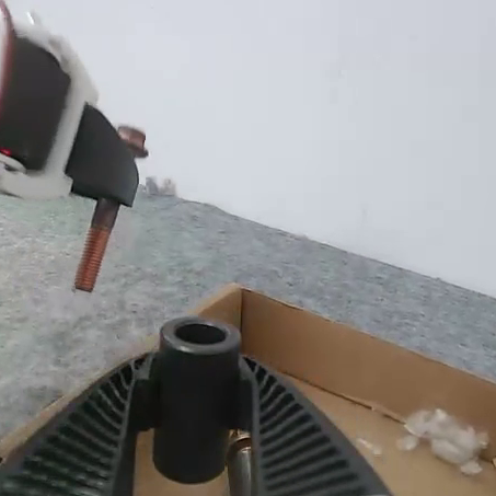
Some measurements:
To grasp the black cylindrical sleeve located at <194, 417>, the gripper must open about 0.7in.
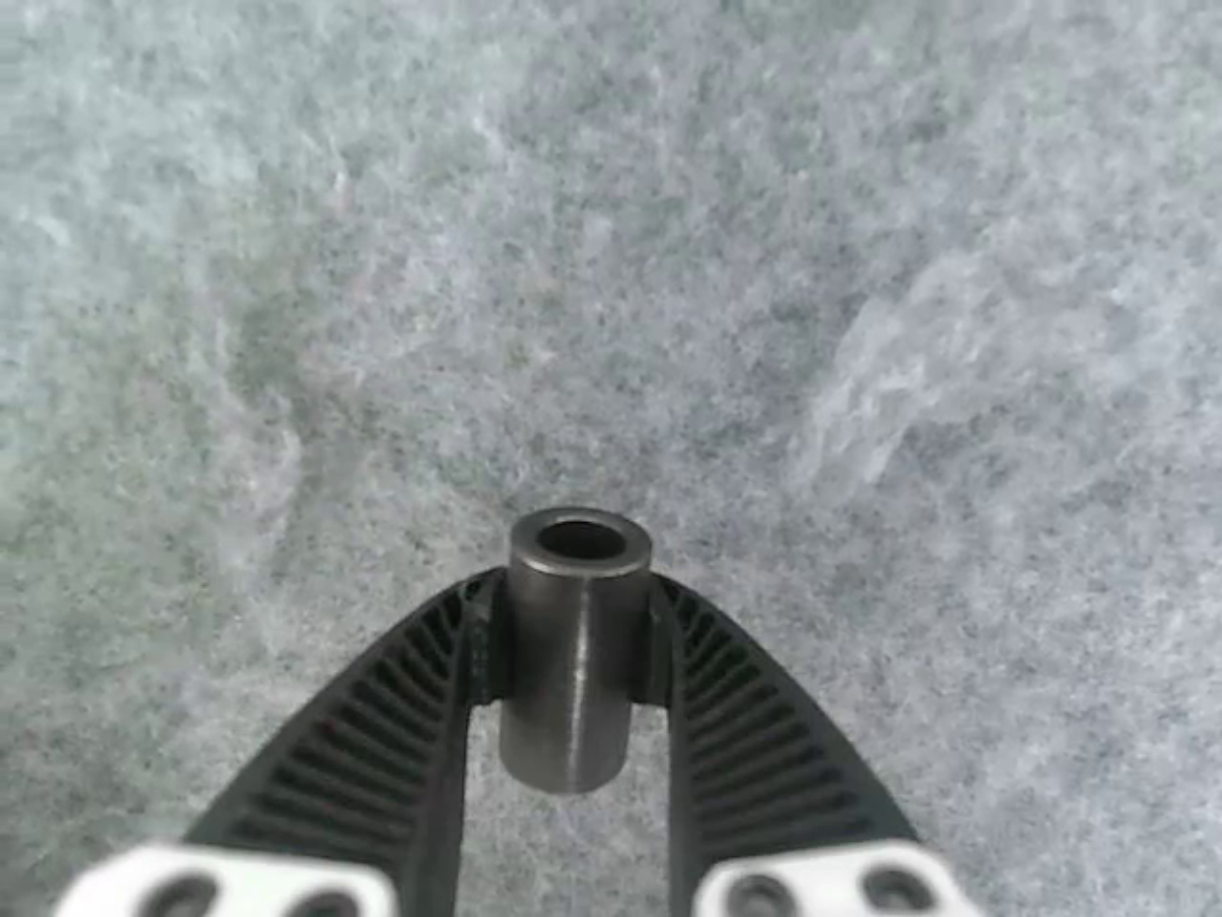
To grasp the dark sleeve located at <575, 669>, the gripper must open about 0.7in.
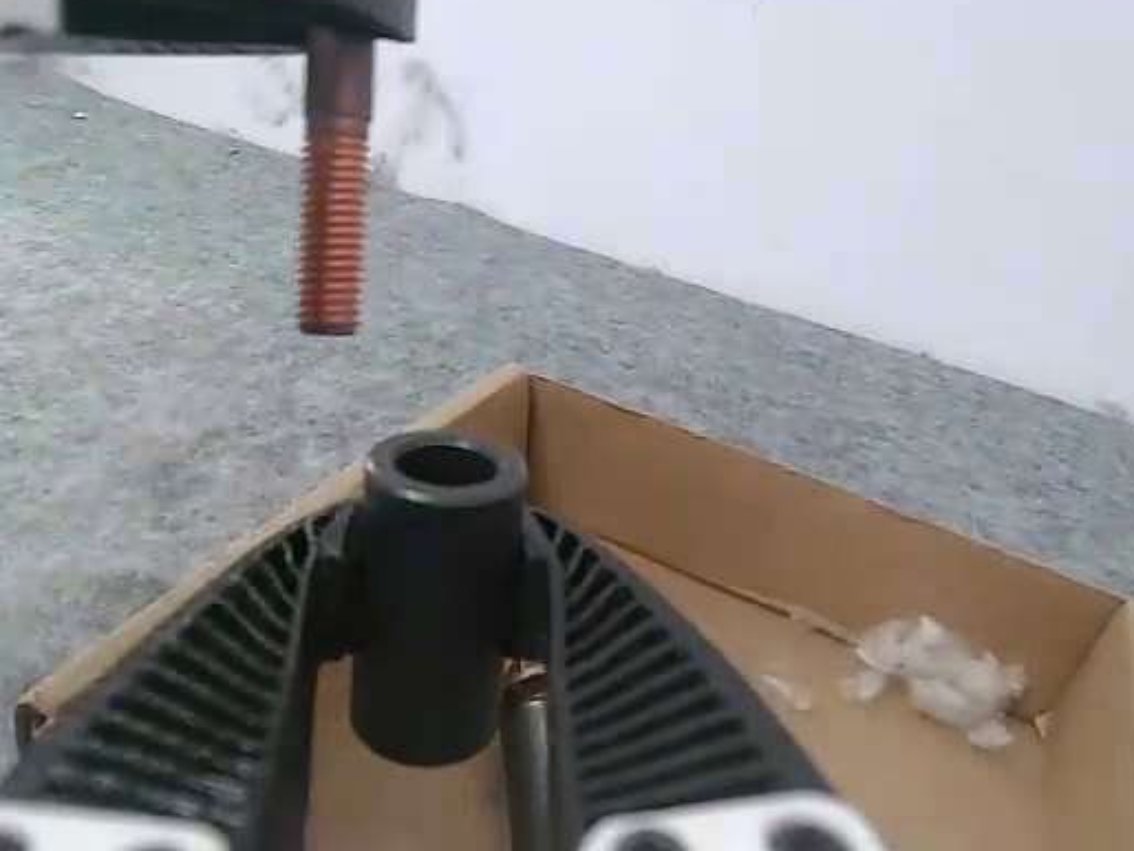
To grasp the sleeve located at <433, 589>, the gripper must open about 0.7in.
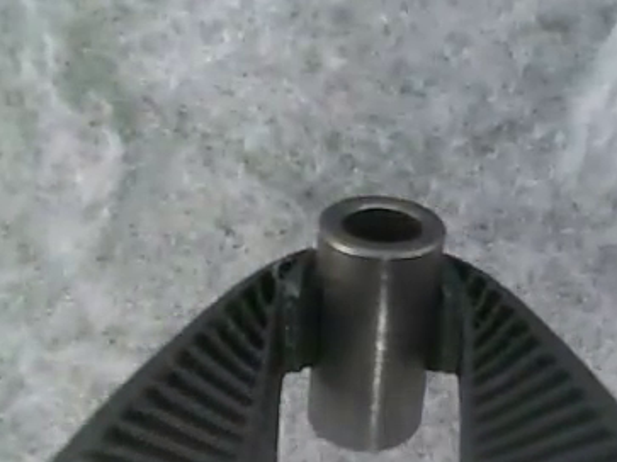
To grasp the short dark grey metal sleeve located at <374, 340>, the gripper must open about 0.7in.
